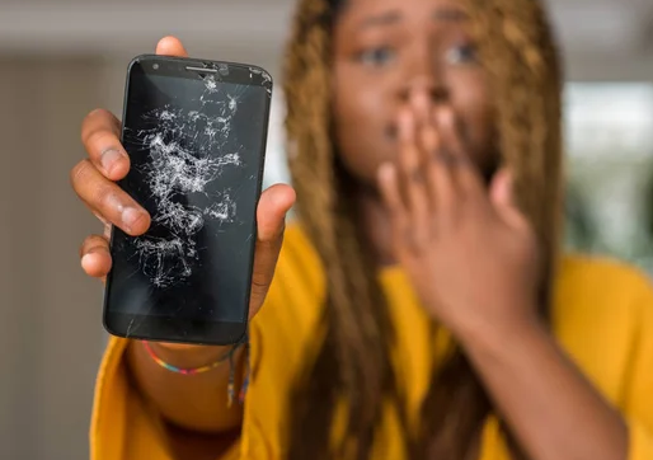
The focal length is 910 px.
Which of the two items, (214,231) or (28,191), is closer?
(214,231)

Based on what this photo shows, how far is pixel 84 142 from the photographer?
30 centimetres

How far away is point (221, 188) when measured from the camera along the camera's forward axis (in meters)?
0.30

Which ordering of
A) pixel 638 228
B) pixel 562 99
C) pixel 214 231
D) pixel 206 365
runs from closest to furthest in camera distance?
1. pixel 214 231
2. pixel 206 365
3. pixel 562 99
4. pixel 638 228

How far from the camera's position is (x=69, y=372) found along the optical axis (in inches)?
113

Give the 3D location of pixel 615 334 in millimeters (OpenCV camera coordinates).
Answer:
(178, 65, 564)

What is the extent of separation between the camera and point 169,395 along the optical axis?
365 millimetres

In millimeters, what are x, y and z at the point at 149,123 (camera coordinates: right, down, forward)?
(-58, -35, 297)

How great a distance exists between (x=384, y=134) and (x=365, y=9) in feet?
0.29

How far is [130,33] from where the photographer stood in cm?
292

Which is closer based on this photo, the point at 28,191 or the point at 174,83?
the point at 174,83

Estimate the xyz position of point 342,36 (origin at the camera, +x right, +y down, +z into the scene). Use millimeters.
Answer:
(10, -121, 571)

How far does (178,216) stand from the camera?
0.96 feet

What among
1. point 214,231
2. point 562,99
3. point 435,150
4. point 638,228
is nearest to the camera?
point 214,231

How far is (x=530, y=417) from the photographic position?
18.2 inches

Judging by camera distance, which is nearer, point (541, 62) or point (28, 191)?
point (541, 62)

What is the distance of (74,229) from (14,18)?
70 cm

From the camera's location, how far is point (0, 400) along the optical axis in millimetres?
2908

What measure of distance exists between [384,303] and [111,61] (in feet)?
8.76

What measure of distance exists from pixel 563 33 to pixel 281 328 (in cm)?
274

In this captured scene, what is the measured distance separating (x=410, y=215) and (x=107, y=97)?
2658 millimetres

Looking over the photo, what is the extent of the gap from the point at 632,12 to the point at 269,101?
280 centimetres

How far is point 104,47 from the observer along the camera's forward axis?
2.98m
